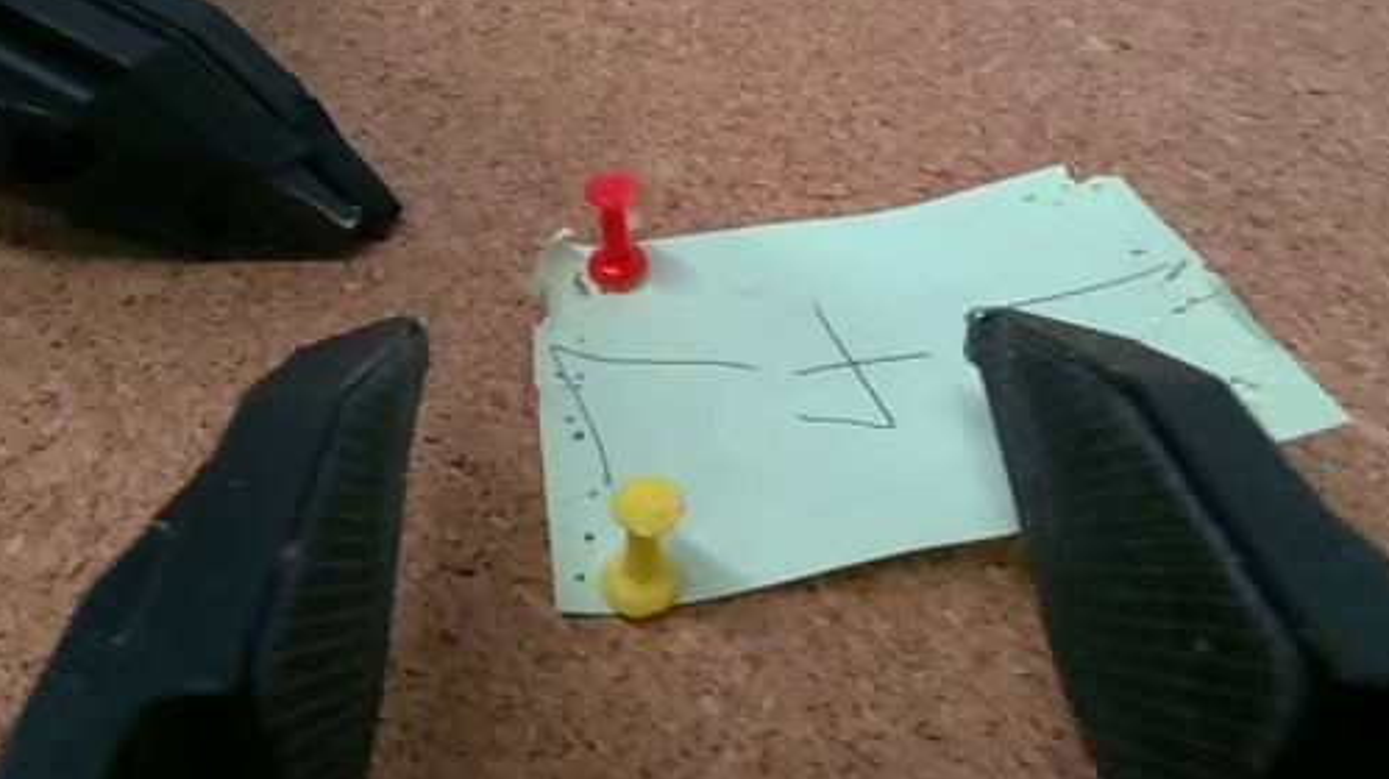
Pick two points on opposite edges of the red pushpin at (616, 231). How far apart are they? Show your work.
True size ≈ 1.4 cm
Endpoints: (614, 173), (618, 290)
Size in the image = √((618 - 614)² + (290 - 173)²) = 117 px
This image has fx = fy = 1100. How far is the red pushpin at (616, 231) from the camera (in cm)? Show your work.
Depth = focal length · true size / size in the image = 1100 · 1.4 / 117 = 13.2 cm
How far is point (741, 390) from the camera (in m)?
0.124
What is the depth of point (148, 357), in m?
0.129
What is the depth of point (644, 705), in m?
0.099
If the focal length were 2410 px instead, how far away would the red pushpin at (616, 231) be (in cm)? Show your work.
Depth = focal length · true size / size in the image = 2410 · 1.4 / 117 = 28.8 cm
